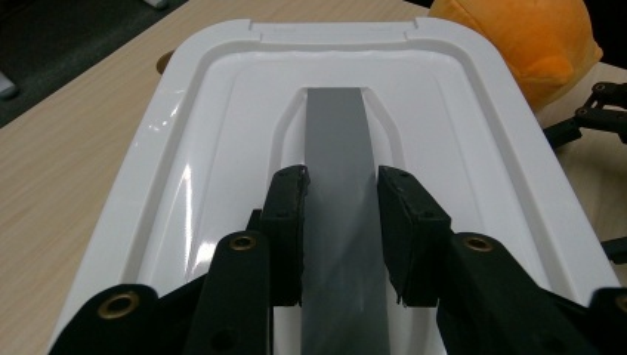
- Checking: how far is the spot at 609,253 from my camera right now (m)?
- About 0.217 meters.
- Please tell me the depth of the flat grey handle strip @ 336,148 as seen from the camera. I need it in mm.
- About 129 millimeters.
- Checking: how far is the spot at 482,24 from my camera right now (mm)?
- About 256 millimeters.
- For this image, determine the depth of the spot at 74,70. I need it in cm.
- About 137.9 centimeters.
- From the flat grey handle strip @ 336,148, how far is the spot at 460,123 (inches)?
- About 3.6 inches.
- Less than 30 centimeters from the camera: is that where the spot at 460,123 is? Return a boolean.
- True
